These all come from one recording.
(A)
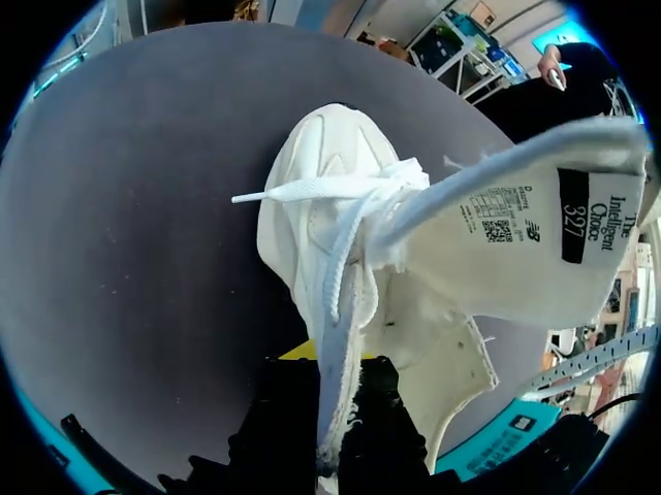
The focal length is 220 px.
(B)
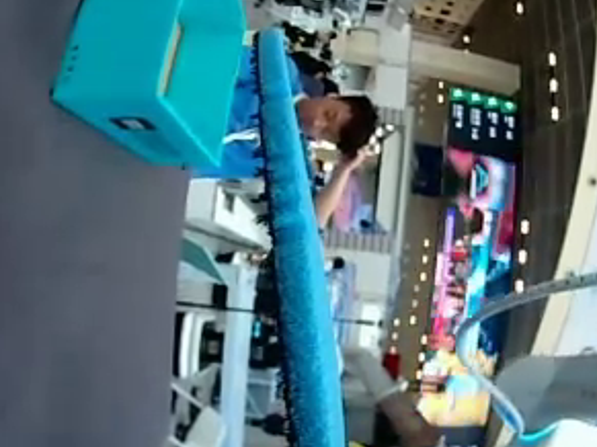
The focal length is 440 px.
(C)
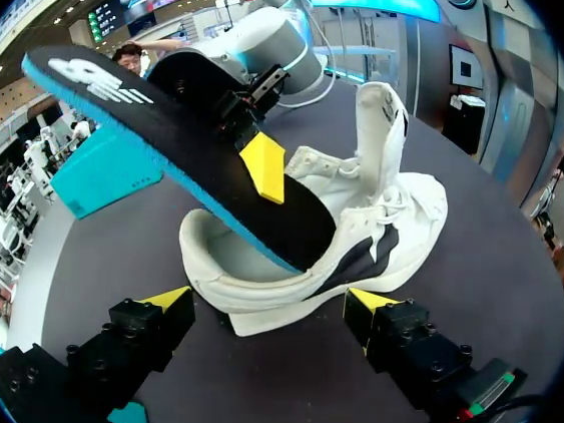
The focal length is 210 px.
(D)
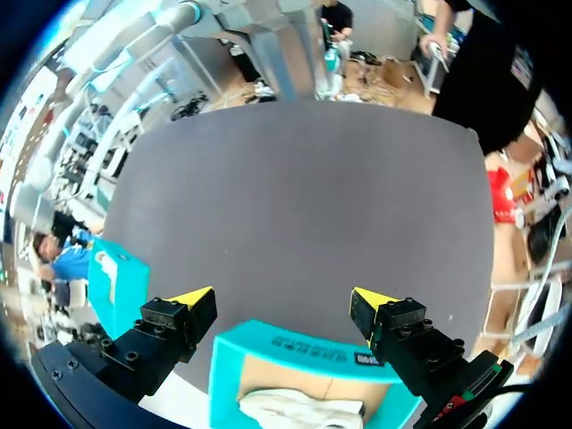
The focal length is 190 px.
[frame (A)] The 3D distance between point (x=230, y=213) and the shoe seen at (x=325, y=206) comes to 8.8 centimetres.
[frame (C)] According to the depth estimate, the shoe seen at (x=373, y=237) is 14.5 centimetres from the camera.
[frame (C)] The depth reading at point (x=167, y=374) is 15.0 centimetres.
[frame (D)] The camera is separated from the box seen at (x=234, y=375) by 31.9 centimetres.
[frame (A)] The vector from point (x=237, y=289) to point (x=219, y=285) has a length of 1.3 centimetres.
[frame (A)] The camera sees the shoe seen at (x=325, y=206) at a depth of 9.5 centimetres.
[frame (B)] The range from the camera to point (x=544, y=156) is 616.0 centimetres.
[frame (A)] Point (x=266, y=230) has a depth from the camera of 13.3 centimetres.
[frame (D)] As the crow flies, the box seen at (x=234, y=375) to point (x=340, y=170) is 55.5 centimetres.
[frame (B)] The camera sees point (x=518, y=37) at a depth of 689.2 centimetres.
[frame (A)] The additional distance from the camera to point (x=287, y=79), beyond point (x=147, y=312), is 5.7 centimetres.
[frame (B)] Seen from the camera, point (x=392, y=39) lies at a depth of 734.0 centimetres.
